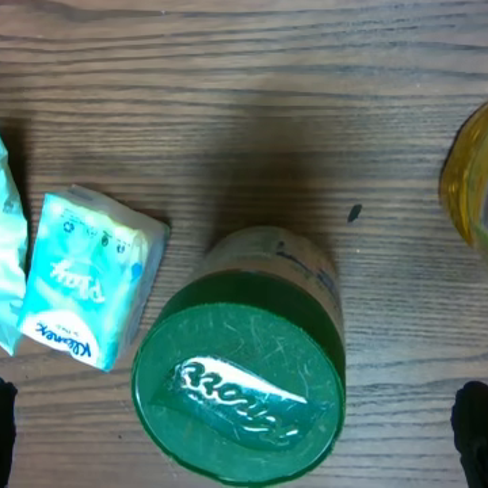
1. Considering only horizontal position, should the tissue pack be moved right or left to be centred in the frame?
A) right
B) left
A)
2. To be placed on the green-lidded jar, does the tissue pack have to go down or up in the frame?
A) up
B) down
B)
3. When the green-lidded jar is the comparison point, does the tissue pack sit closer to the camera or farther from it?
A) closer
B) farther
B)
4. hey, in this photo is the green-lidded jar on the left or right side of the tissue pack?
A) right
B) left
A)
